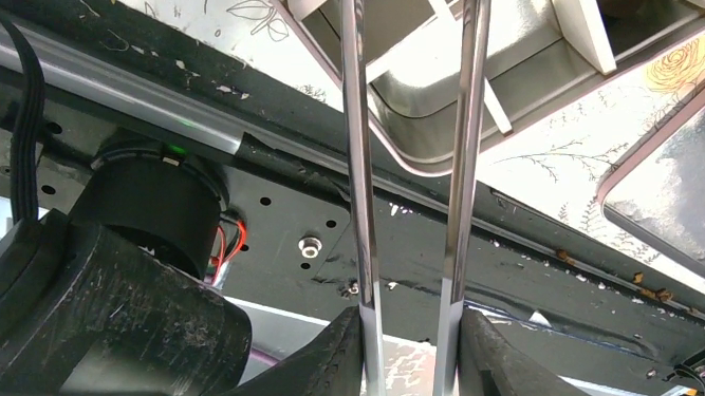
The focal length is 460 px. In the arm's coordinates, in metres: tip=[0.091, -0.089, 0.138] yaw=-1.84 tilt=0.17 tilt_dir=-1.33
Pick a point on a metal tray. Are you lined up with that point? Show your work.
Metal tray: pixel (561, 48)
Where the gripper would land: (378, 117)
Error right in the image ≈ 0.086 m
Error up in the image ≈ 0.038 m
Image right, in the arm's axes = (cos(yaw), sin(yaw)) = (cos(-1.84), sin(-1.84)) = (-0.266, -0.964)
Image up, in the arm's axes = (-sin(yaw), cos(yaw)) = (0.964, -0.266)
Move = error right * image right + error up * image up = 0.086 * (-0.266, -0.964) + 0.038 * (0.964, -0.266) = (0.014, -0.093) m
Target = tip + move = (0.091, -0.089) + (0.014, -0.093) = (0.105, -0.182) m
Distance to move = sqrt(0.014^2 + (-0.093)^2) = 0.094 m
Lined up (within 0.02 m)? 0.094 >= 0.02, so no
